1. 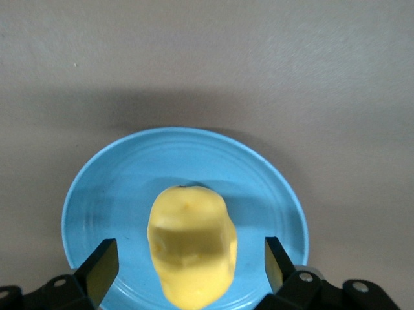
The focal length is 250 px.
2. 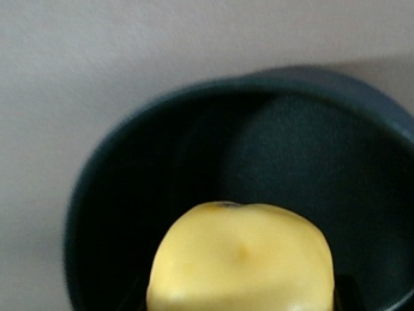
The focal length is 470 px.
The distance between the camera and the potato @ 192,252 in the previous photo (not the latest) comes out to 16.9 centimeters.
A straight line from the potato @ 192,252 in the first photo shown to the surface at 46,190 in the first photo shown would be 15.2 centimeters long.
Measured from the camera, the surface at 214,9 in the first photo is 17.6 centimeters away.
